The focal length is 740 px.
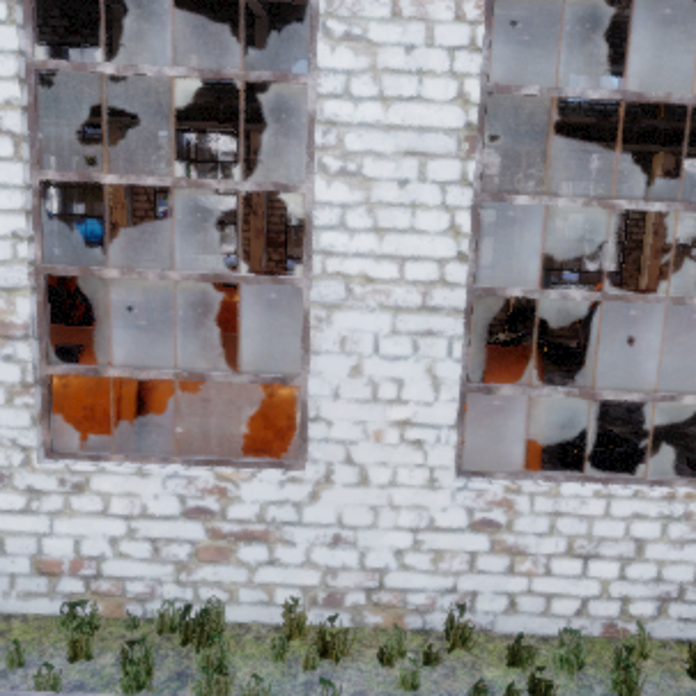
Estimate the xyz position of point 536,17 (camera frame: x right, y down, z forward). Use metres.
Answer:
(6.08, -10.56, 23.17)

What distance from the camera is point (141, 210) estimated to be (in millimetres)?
25943

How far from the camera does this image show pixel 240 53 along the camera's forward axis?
81.2ft

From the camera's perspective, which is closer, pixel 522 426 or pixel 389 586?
pixel 389 586

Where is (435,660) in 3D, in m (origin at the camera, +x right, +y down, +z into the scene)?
(0.94, 3.27, 7.64)

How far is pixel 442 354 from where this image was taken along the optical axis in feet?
25.2

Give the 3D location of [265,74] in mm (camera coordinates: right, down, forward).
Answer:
(-797, -2722, 7417)

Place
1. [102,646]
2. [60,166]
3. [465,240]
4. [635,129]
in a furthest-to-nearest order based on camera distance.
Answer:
[60,166]
[635,129]
[102,646]
[465,240]

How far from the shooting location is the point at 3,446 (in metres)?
8.18

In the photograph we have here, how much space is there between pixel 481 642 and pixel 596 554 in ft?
5.27

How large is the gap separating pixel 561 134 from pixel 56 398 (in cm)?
1854

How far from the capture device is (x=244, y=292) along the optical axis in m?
21.8

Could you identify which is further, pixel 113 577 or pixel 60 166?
pixel 60 166

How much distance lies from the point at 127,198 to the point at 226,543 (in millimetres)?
19478

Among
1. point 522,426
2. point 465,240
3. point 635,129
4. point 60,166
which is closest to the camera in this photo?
point 465,240

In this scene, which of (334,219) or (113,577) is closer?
(334,219)

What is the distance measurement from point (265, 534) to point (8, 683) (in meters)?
2.78

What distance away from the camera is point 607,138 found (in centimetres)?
2355

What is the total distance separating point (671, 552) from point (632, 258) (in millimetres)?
19153

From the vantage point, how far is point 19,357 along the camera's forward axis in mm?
7975

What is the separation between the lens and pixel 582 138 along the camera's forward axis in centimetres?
2360

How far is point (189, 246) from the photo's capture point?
51.7 meters

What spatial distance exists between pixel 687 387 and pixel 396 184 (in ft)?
47.2
